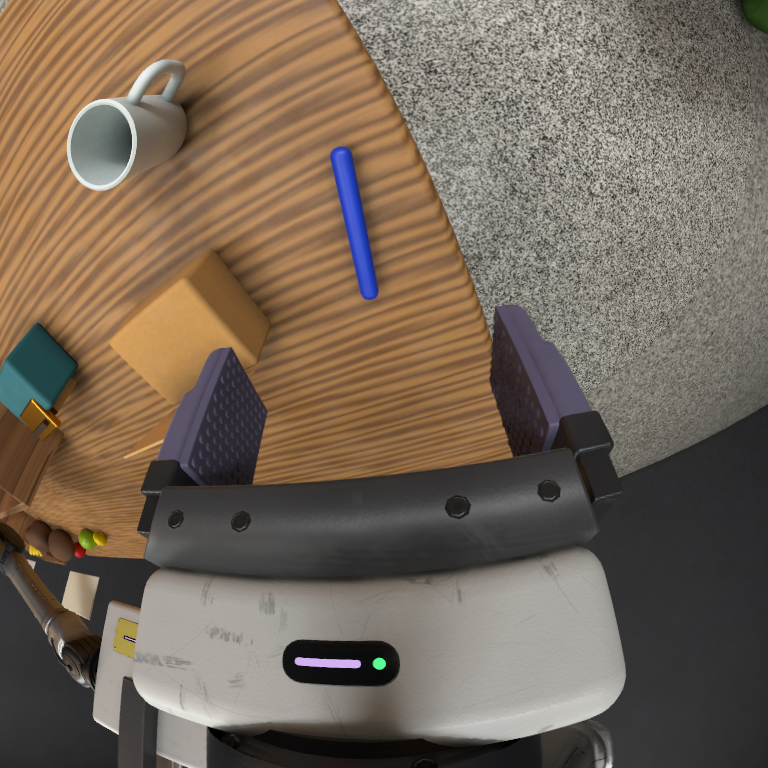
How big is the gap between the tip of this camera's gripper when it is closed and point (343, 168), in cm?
19.8

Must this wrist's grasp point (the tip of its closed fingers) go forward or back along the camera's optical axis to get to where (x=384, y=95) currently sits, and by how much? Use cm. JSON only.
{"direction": "forward", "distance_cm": 8.2}

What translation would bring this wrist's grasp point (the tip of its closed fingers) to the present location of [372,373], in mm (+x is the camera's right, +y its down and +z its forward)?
(-7, -5, 292)

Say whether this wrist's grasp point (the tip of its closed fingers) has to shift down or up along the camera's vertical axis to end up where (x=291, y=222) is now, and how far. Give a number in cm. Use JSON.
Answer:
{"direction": "up", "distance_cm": 13.9}

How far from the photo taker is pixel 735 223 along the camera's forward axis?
0.93 meters

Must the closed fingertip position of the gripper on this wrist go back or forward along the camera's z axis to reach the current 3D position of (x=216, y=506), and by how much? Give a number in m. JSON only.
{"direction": "back", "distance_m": 0.064}

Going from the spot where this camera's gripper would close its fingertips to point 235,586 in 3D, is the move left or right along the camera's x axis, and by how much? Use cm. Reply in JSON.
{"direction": "left", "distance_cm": 2.1}

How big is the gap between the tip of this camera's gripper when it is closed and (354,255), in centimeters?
20.1

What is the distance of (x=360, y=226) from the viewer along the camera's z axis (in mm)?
279

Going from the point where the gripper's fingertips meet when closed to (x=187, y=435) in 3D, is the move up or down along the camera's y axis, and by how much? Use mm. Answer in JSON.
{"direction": "down", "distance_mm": 23}

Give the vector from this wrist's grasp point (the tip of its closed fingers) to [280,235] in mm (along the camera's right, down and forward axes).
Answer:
(-89, -130, 166)

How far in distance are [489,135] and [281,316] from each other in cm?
96.8

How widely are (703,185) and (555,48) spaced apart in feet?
2.81

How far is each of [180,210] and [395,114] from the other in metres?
0.21

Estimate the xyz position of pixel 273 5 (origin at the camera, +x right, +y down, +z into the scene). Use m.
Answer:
(-0.085, -0.290, 0.146)

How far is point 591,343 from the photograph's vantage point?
146.5 cm

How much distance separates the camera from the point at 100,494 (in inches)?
27.76

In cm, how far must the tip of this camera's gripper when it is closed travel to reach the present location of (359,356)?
27.5

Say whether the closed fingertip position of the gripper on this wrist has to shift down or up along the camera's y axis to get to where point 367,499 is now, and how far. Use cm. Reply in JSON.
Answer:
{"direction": "down", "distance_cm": 2.9}

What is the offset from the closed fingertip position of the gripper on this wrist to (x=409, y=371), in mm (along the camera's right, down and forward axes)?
(37, -8, 292)
